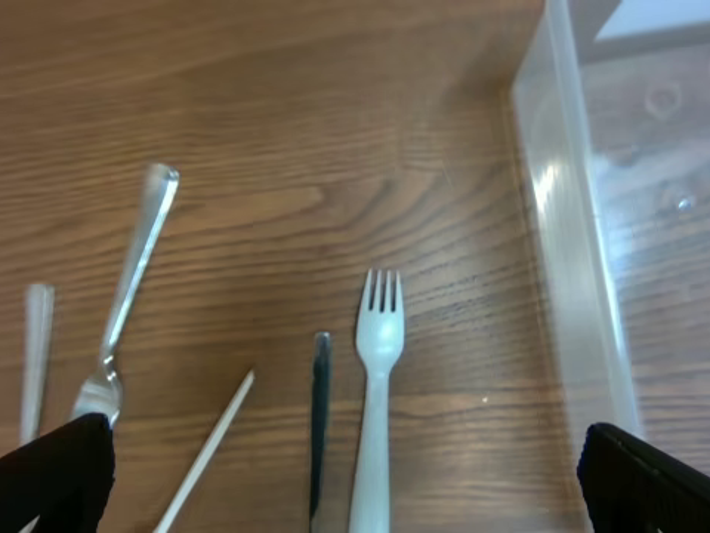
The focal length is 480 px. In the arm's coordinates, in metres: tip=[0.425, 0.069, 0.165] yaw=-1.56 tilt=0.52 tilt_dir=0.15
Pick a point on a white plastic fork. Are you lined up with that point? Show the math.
White plastic fork: pixel (379, 341)
Going straight down, the gripper lands at: (370, 349)
Error right in the picture ≈ 0.005 m
Error up in the picture ≈ 0.005 m
Picture right, in the arm's axes = (cos(yaw), sin(yaw)) = (cos(-1.56), sin(-1.56)) = (0.011, -1.000)
Picture up, in the arm's axes = (-sin(yaw), cos(yaw)) = (1.000, 0.011)
Move = error right · picture right + error up · picture up = 0.005 · (0.011, -1.000) + 0.005 · (1.000, 0.011) = (0.005, -0.005) m
Target = tip + move = (0.425, 0.069) + (0.005, -0.005) = (0.430, 0.064) m
Distance to move = √(0.005² + (-0.005)²) = 0.007 m
Lined up (within 0.02 m)? 0.007 < 0.02, so yes
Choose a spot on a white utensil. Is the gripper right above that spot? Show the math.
White utensil: pixel (201, 461)
Going straight down, the gripper lands at: (370, 349)
Error right in the picture ≈ -0.094 m
Error up in the picture ≈ -0.065 m
Picture right, in the arm's axes = (cos(yaw), sin(yaw)) = (cos(-1.56), sin(-1.56)) = (0.011, -1.000)
Picture up, in the arm's axes = (-sin(yaw), cos(yaw)) = (1.000, 0.011)
Move = error right · picture right + error up · picture up = -0.094 · (0.011, -1.000) + (-0.065) · (1.000, 0.011) = (-0.066, 0.093) m
Target = tip + move = (0.425, 0.069) + (-0.066, 0.093) = (0.359, 0.162) m
Distance to move = √((-0.066)² + 0.093²) = 0.114 m
Lined up (within 0.02 m)? 0.114 ≥ 0.02, so no
